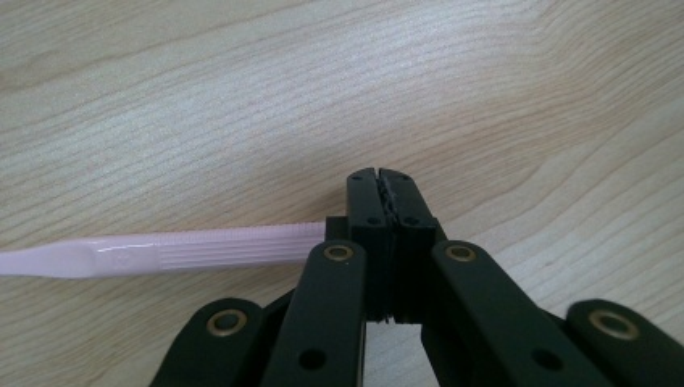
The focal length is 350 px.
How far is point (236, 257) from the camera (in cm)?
11.3
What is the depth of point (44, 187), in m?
0.105
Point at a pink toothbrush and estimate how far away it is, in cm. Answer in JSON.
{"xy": [270, 245], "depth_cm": 11.4}
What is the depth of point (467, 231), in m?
0.123
